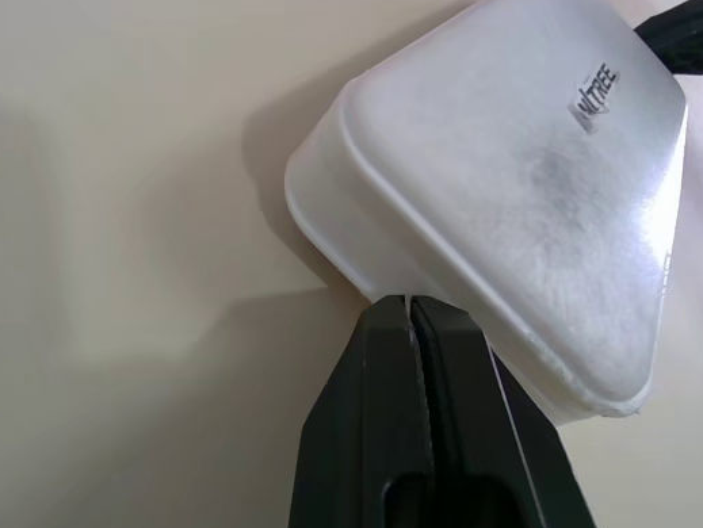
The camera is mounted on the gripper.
How far into the scene is the spot at pixel (251, 257), counting from the camera, in meters?
0.104 m.
Find the real distance, not the image one, between the spot at pixel (323, 178) and the spot at pixel (251, 257). Use meters.
0.022 m.
How far does the spot at pixel (648, 309) lie from the point of view of this shot, in meters?
0.111 m.
What's the distance between the spot at pixel (481, 287) and the spot at pixel (648, 309), in meters?
0.046 m.
How far does the camera sit from the spot at pixel (369, 201), in meters?
0.093 m.
